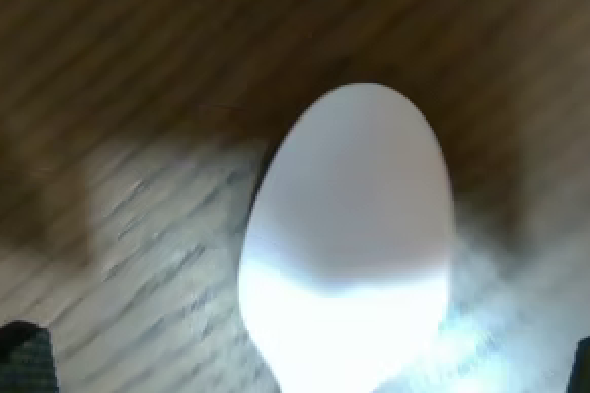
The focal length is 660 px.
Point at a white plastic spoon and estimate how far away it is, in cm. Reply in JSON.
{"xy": [345, 256], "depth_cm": 10.4}
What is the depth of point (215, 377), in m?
0.116
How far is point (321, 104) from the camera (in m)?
0.100
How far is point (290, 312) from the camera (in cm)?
10.9
